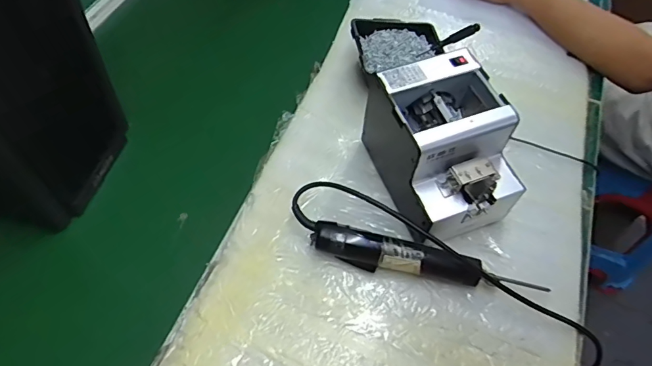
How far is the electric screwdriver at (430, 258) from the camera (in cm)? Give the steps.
Edges: (312, 235), (548, 291)
True span across the line of sight ≈ 28.6 cm
Span in pixels = √((548 - 312)² + (291 - 235)²) = 243 px
Focal length ≈ 450 px
Depth = focal length · true span / span in pixels = 450 · 28.6 / 243 = 53.0 cm
